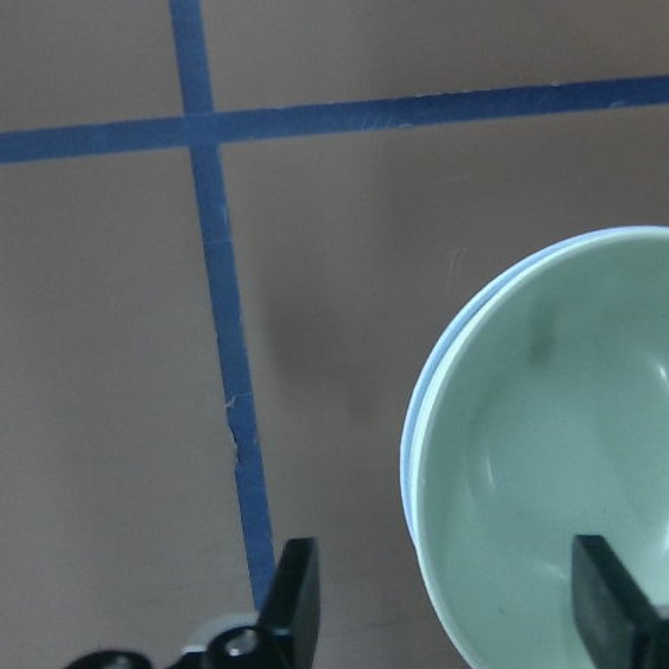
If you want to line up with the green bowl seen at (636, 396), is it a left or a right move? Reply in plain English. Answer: Horizontally, the green bowl seen at (636, 396) is offset from the gripper to the right.
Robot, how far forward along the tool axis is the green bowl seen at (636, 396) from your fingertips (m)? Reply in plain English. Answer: Along the tool axis, the green bowl seen at (636, 396) sits beyond the tool tip by 0.077 m.
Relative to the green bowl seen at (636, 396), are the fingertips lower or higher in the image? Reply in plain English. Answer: In the image, the fingertips appear lower than the green bowl seen at (636, 396).
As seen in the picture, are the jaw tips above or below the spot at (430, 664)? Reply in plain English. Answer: The jaw tips appear above the spot at (430, 664) in the picture.
